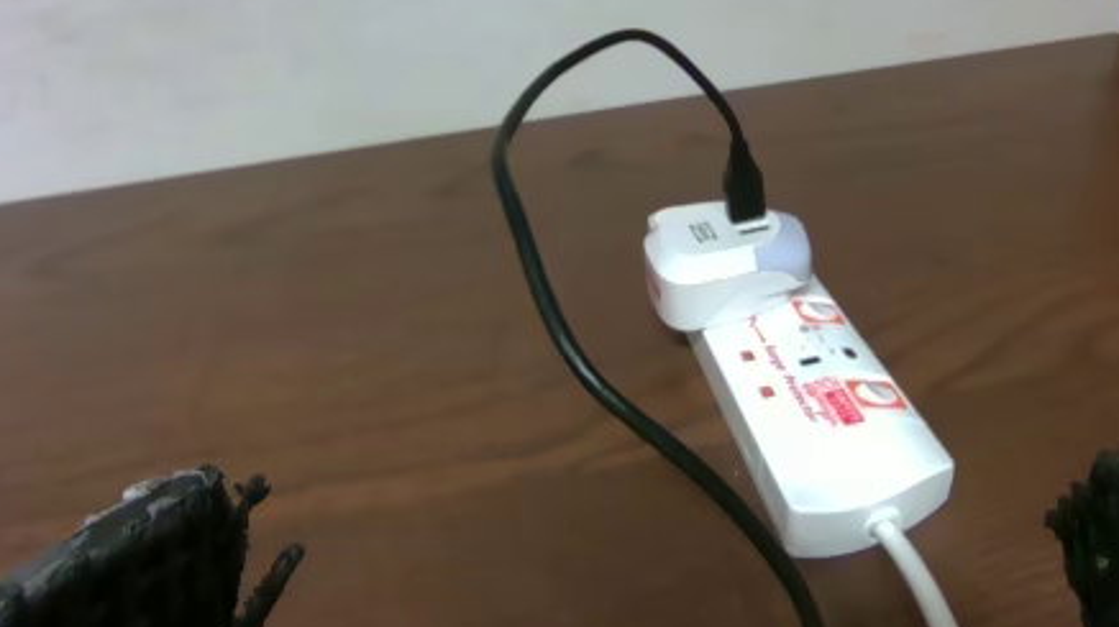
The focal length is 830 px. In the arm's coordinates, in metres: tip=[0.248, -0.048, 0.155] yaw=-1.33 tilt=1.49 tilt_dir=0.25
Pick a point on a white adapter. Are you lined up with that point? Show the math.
White adapter: pixel (708, 262)
Going straight down, the gripper lands: below the image
Gap right in the image ≈ 0.019 m
Gap up in the image ≈ 0.227 m
Image right, in the arm's axes = (cos(yaw), sin(yaw)) = (cos(-1.33), sin(-1.33)) = (0.238, -0.971)
Image up, in the arm's axes = (-sin(yaw), cos(yaw)) = (0.971, 0.238)
Move = gap right × image right + gap up × image up = 0.019 × (0.238, -0.971) + 0.227 × (0.971, 0.238) = (0.225, 0.036) m
Goal = tip + move = (0.248, -0.048) + (0.225, 0.036) = (0.473, -0.012) m
Distance to move = √(0.225² + 0.036²) = 0.228 m
Lined up (within 0.02 m)? 0.228 ≥ 0.02, so no
